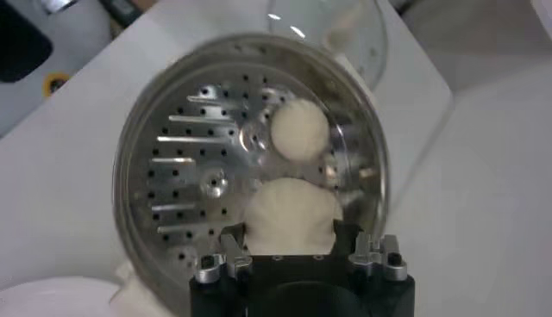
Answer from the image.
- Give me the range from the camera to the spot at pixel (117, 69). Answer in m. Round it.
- 0.42 m.
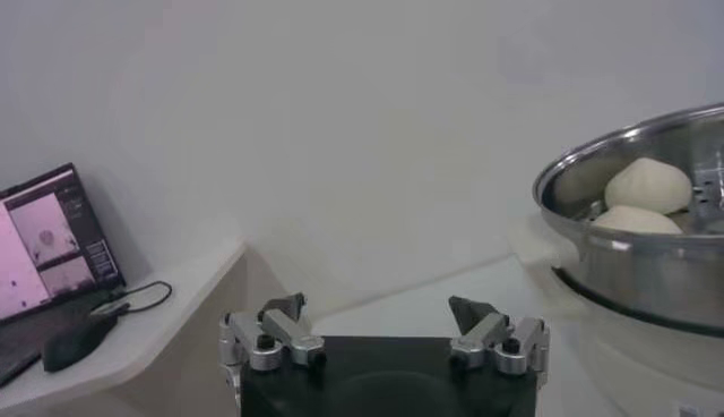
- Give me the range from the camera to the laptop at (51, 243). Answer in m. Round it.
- 0.70 m.
